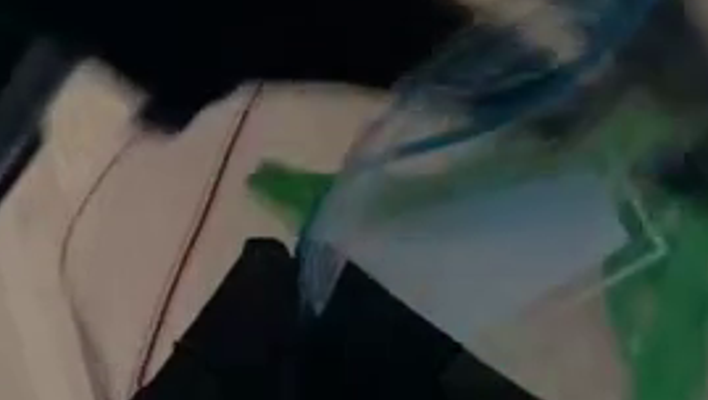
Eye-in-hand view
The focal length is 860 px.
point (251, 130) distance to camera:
0.316 m.
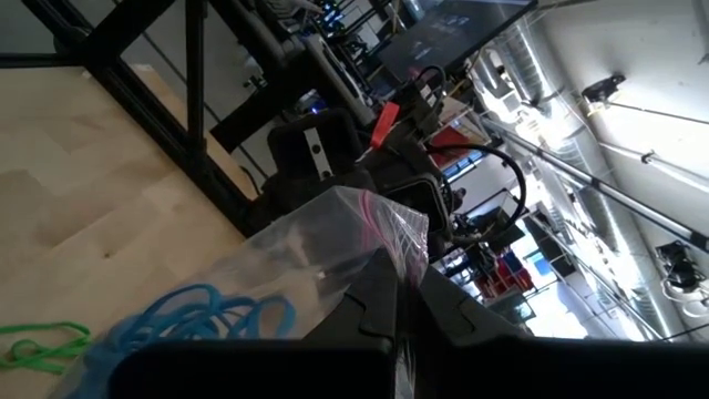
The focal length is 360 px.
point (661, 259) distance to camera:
4.102 m.
